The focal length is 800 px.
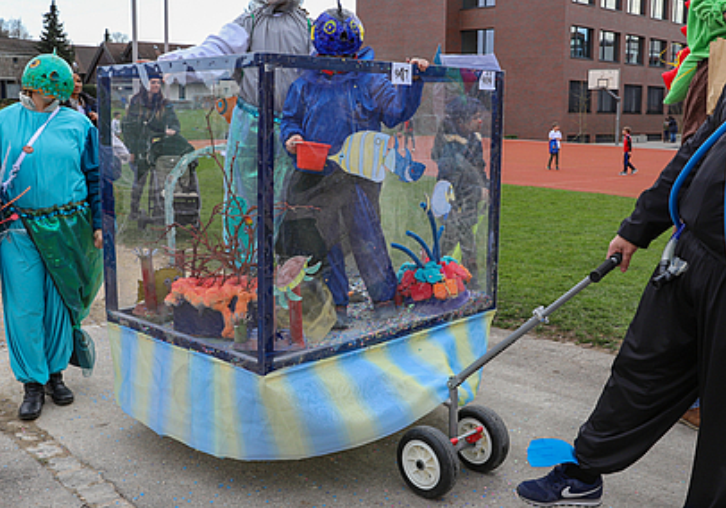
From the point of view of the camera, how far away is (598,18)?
46.2m

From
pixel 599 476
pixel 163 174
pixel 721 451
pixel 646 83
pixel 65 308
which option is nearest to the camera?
pixel 721 451

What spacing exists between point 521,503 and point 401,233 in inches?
51.9

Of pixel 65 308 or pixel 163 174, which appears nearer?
pixel 163 174

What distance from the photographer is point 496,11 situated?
46319mm

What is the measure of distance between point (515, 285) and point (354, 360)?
3.91m

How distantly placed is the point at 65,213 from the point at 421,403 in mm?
2008

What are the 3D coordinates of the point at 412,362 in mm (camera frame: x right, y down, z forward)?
(216, 471, 3496)

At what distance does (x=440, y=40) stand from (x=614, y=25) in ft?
35.3

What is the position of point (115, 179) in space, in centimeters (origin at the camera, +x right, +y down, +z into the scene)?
(-114, -34, 371)

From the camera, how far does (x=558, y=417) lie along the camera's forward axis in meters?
4.02

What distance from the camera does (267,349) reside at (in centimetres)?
299

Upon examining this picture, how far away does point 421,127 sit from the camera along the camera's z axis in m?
3.53

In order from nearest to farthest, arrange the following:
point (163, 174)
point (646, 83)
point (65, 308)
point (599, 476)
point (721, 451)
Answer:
1. point (721, 451)
2. point (599, 476)
3. point (163, 174)
4. point (65, 308)
5. point (646, 83)

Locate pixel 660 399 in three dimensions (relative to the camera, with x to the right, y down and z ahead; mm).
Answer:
(998, 488, 2661)

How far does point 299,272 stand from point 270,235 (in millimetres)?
279

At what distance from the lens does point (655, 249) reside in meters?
8.75

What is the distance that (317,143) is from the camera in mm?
3089

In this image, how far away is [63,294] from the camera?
13.7 feet

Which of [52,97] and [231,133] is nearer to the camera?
[231,133]

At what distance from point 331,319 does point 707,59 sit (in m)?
2.21

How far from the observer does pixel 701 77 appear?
3837mm

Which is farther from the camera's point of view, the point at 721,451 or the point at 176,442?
the point at 176,442
